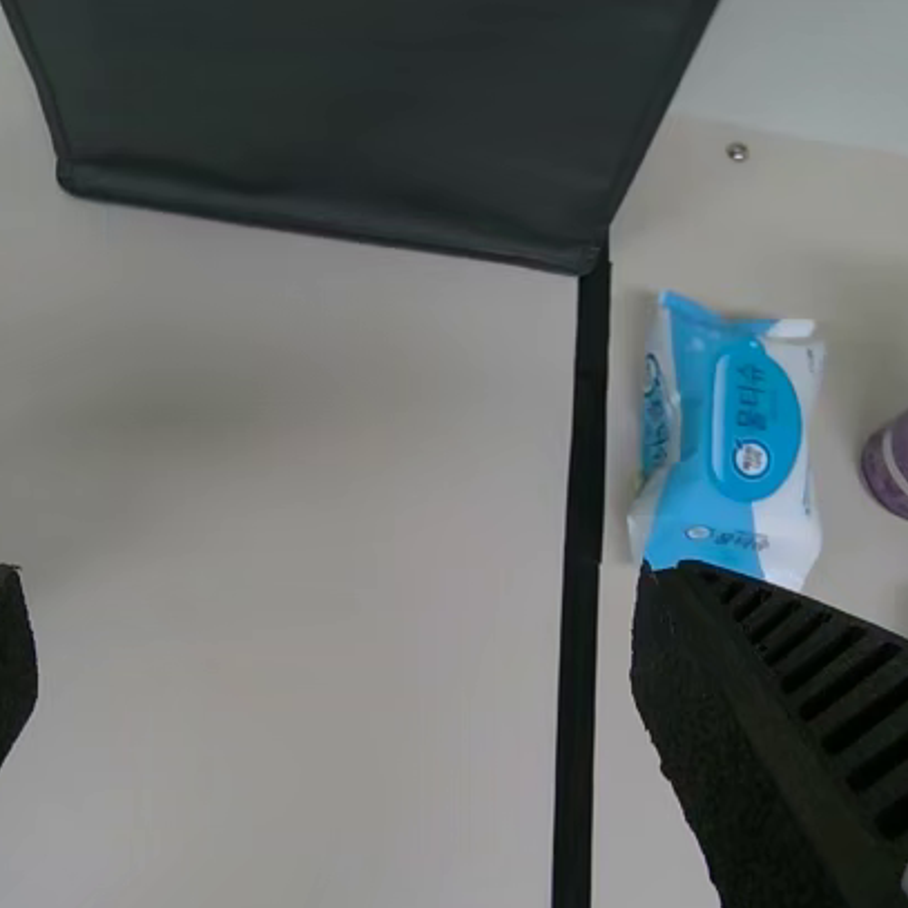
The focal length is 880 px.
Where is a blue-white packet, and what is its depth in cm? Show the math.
Pixel: (730, 387)
Opposite edges: (643, 431), (809, 448)
Apparent size = √((809 - 643)² + (448 - 431)²) = 167 px
True size ≈ 7.9 cm
Distance from the camera = focal length · true size / apparent size = 880 · 7.9 / 167 = 41.6 cm
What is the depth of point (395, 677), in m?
0.407
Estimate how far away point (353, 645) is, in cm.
41.0
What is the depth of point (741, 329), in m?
0.446
